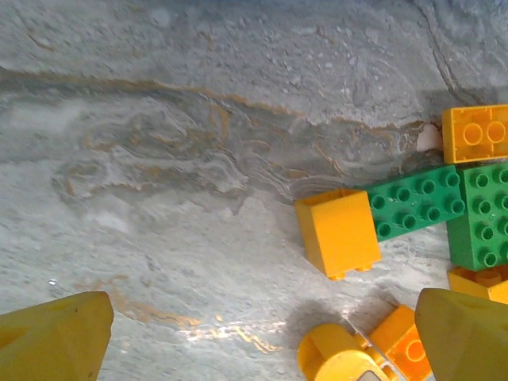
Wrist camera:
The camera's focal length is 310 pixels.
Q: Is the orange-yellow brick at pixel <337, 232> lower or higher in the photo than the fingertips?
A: The orange-yellow brick at pixel <337, 232> is higher in the photo.
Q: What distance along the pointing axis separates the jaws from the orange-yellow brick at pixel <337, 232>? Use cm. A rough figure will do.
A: Along where the gripper points, the separation between its tips and the orange-yellow brick at pixel <337, 232> is 7 cm.
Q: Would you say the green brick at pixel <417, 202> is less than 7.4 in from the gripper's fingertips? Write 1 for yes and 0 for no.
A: 1
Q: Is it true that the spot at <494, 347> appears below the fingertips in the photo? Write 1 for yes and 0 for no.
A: 1.
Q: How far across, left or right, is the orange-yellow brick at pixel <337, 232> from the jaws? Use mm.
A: Relative to the jaws, the side-to-side position of the orange-yellow brick at pixel <337, 232> is 39 mm right.
